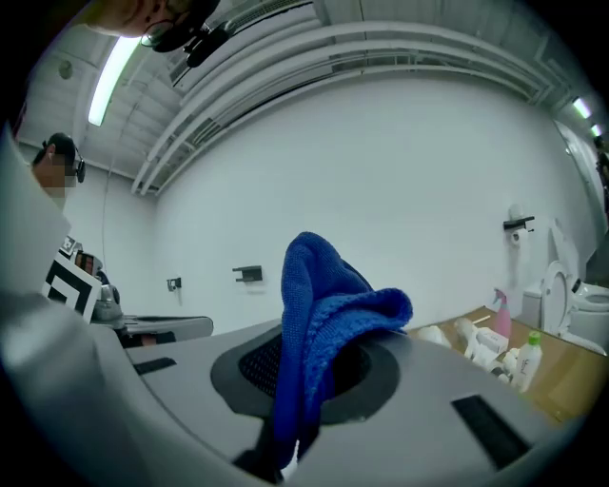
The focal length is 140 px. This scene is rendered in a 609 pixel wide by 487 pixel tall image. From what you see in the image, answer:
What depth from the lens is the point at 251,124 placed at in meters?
1.239

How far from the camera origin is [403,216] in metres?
0.707

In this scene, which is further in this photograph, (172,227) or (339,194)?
(172,227)

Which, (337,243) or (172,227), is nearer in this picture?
(337,243)

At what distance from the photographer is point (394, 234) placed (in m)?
0.716

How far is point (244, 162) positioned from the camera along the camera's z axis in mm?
1170

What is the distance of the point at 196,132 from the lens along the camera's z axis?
4.047ft

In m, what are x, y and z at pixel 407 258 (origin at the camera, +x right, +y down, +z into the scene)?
(0.540, 0.069, 0.680)

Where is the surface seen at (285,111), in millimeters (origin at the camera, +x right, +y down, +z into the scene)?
(-204, -1303, 1097)

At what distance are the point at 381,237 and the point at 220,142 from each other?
202.6 centimetres

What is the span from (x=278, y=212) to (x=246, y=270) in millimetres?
448

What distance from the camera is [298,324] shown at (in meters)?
0.076

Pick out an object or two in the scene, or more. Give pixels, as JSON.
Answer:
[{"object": "cloth", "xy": [324, 304]}]

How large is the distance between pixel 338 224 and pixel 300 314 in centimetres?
78.7

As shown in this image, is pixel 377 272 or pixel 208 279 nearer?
pixel 377 272

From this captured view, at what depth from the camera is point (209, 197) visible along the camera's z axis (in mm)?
1280

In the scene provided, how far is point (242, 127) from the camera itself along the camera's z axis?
4.221 feet

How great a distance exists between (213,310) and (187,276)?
0.546 m
